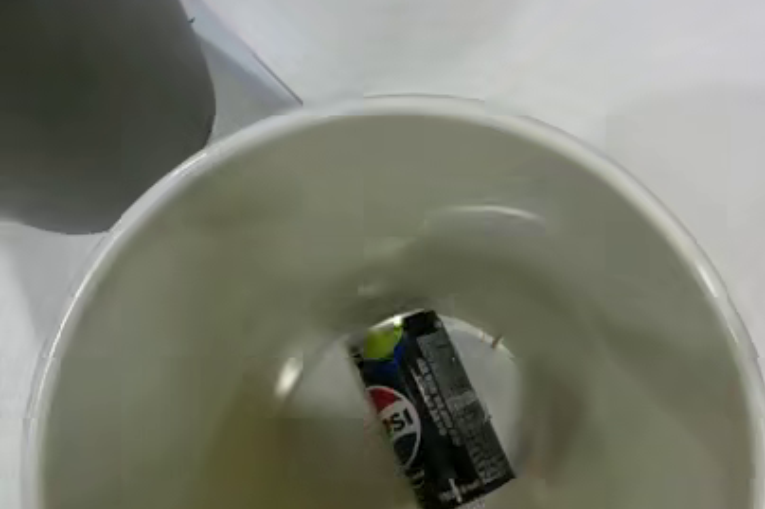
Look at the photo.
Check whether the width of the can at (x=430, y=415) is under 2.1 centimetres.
no
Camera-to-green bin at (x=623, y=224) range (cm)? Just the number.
23.0
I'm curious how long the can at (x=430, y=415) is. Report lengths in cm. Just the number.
10.4
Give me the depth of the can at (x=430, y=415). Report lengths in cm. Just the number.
37.7
